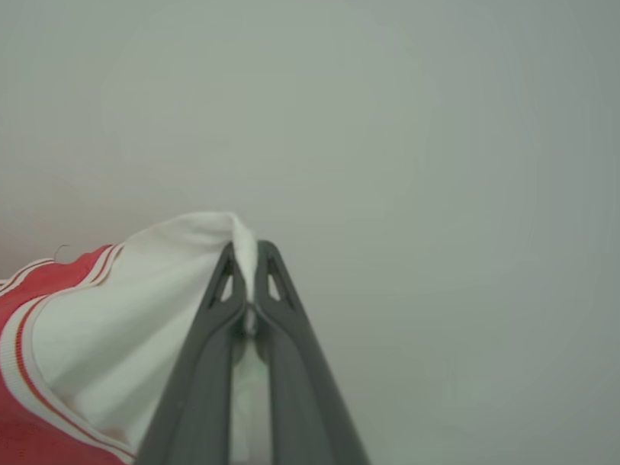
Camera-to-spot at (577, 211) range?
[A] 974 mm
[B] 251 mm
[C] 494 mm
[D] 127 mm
[B]
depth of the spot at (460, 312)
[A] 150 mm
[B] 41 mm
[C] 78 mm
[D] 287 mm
[D]
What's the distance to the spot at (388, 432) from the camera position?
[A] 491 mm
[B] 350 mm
[B]
